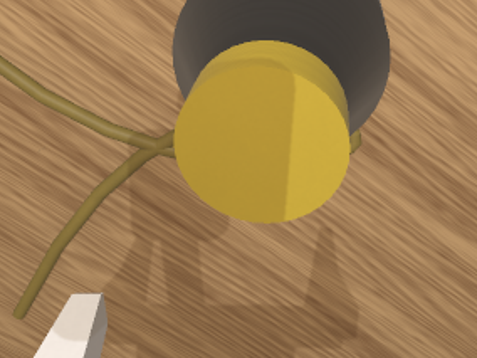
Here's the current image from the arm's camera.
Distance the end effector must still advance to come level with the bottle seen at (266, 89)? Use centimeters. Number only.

1.6

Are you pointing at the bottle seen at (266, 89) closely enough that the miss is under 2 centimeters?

No

